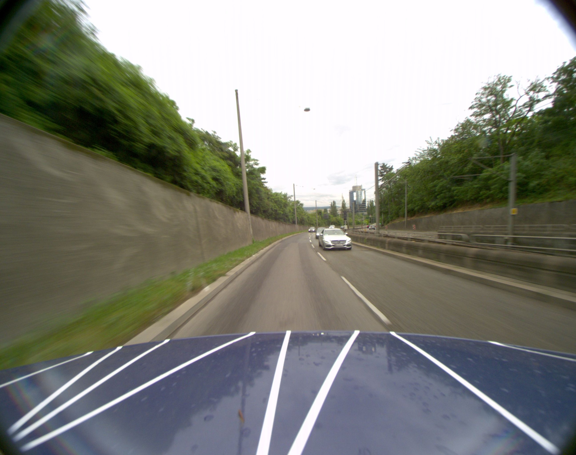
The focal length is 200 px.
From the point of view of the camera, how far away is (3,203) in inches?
98.7

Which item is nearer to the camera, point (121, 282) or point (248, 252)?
point (121, 282)

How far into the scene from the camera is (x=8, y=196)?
8.38 feet

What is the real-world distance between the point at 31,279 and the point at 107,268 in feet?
3.55

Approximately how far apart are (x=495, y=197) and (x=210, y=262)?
34465 millimetres

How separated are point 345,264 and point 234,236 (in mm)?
6344

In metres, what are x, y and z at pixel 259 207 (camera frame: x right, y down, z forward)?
(-3.80, -2.78, 25.69)

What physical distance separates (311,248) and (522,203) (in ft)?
79.4

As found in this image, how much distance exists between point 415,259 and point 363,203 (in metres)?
36.3

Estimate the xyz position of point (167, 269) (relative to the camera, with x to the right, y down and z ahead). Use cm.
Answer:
(-328, 107, 545)

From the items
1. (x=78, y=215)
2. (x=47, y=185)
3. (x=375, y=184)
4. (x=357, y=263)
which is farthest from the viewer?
(x=375, y=184)

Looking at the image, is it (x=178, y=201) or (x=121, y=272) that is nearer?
(x=121, y=272)

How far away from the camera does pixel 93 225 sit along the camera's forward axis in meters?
3.61

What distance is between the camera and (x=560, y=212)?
17.4m

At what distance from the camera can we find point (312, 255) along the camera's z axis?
12.1m

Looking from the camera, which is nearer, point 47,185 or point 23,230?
point 23,230

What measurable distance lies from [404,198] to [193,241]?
190 feet

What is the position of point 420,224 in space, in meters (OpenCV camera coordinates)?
(26.05, -1.12, 40.06)

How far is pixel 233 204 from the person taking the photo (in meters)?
18.8

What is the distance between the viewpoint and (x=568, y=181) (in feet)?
61.4

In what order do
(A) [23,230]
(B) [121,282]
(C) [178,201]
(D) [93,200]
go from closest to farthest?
(A) [23,230] < (D) [93,200] < (B) [121,282] < (C) [178,201]

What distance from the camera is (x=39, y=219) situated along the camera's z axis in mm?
2836

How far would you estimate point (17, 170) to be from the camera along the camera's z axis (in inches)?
105
